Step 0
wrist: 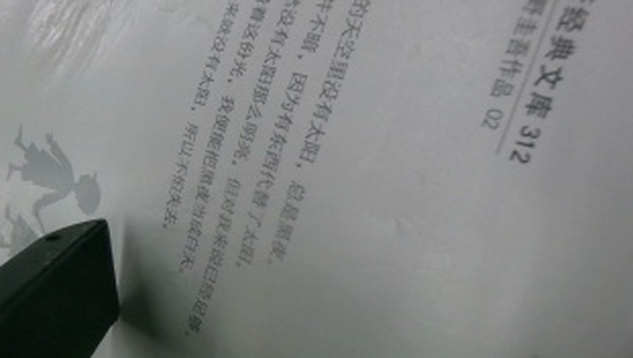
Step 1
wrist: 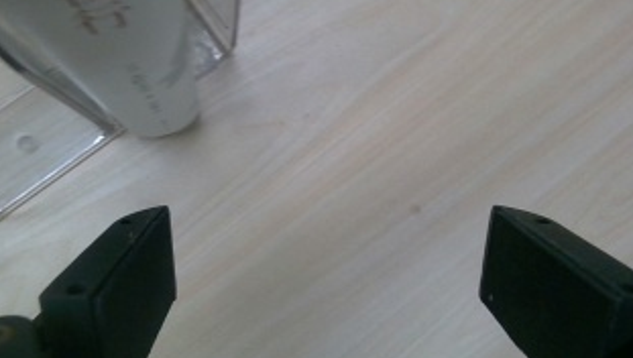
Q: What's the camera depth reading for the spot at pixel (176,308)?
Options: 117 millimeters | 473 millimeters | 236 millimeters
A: 236 millimeters
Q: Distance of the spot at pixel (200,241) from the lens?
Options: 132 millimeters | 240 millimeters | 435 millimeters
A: 240 millimeters
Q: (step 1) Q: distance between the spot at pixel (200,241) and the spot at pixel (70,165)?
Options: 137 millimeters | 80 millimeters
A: 80 millimeters
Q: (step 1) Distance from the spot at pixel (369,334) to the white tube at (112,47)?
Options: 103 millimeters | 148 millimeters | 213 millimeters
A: 213 millimeters
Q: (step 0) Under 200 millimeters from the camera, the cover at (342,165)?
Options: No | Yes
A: Yes
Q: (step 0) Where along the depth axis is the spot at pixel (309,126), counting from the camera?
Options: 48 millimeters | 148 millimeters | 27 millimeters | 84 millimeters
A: 84 millimeters
